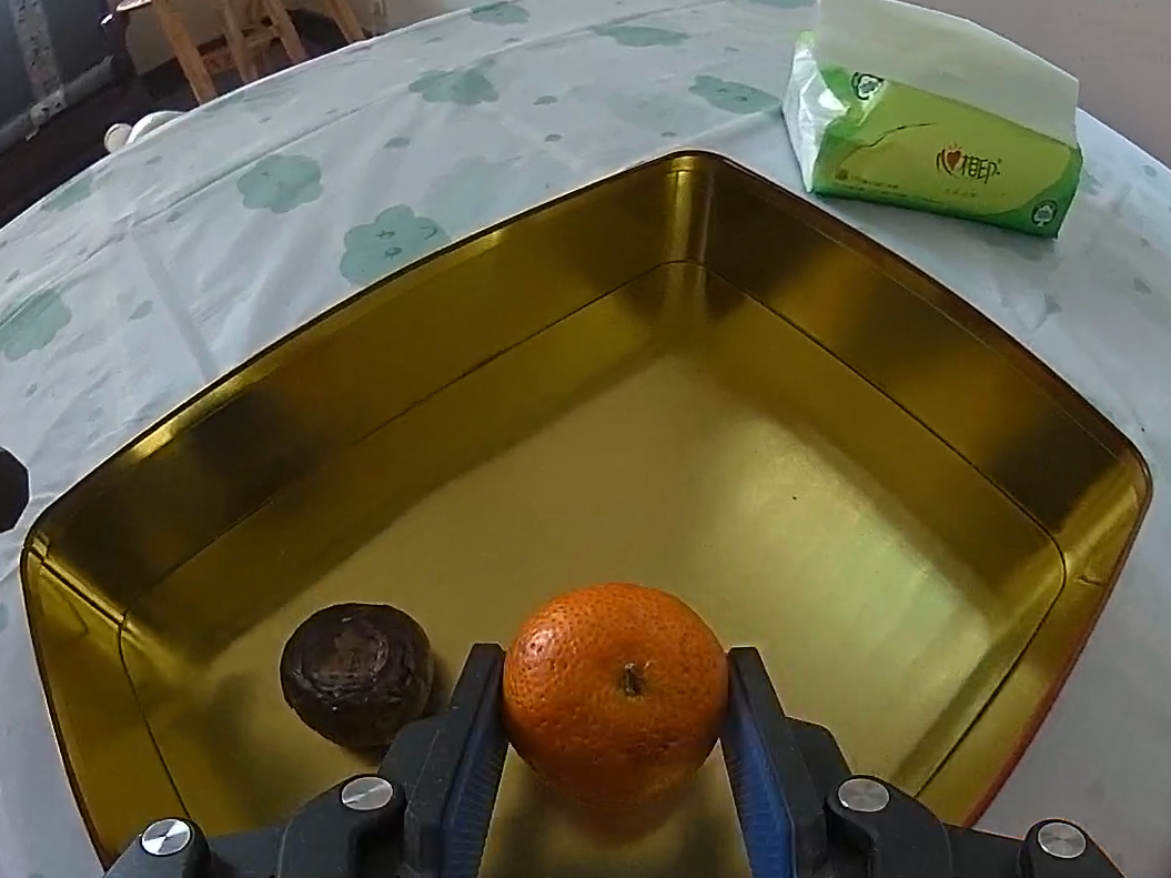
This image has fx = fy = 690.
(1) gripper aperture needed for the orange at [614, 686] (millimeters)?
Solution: Approximately 36 millimeters.
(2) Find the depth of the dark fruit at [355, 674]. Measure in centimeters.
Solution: About 14 centimeters from the camera.
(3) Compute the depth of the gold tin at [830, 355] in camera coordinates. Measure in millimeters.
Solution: I'd say 218 millimeters.
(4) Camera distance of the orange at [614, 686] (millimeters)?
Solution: Around 98 millimeters.
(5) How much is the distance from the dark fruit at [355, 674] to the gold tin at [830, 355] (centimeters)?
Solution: About 17 centimeters.
